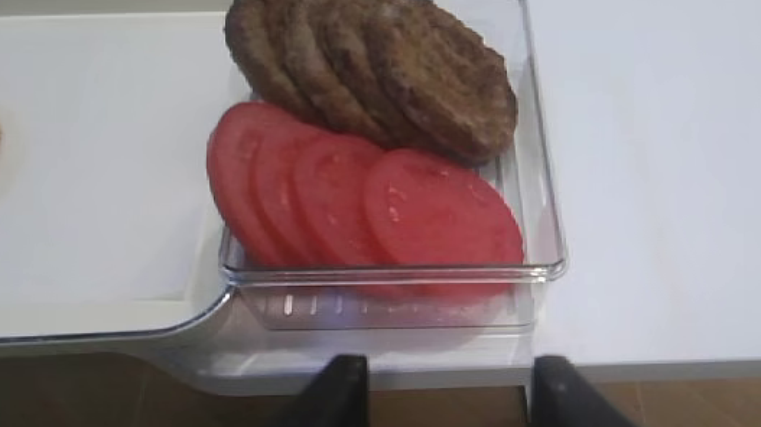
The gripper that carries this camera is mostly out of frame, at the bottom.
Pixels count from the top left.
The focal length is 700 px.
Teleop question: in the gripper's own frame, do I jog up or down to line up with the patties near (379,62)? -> up
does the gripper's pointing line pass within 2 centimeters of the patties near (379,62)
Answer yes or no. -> no
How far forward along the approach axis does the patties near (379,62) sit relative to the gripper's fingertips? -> 21.9 centimeters
